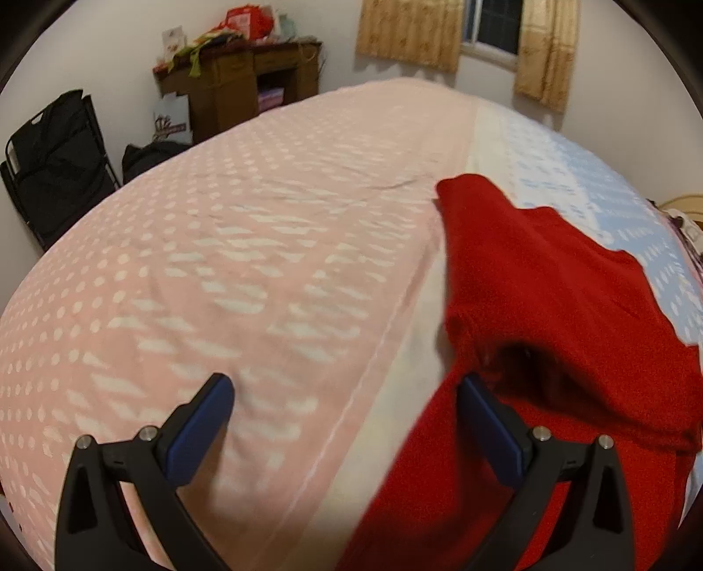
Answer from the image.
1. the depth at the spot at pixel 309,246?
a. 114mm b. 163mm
b. 163mm
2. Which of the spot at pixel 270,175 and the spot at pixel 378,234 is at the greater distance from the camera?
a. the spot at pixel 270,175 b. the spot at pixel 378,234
a. the spot at pixel 270,175
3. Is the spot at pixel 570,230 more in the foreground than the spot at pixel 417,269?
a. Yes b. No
b. No
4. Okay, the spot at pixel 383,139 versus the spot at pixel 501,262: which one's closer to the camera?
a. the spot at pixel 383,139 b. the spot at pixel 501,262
b. the spot at pixel 501,262
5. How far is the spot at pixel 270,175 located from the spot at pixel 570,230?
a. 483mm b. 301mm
b. 301mm
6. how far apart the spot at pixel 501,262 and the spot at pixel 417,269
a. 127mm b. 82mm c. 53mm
c. 53mm
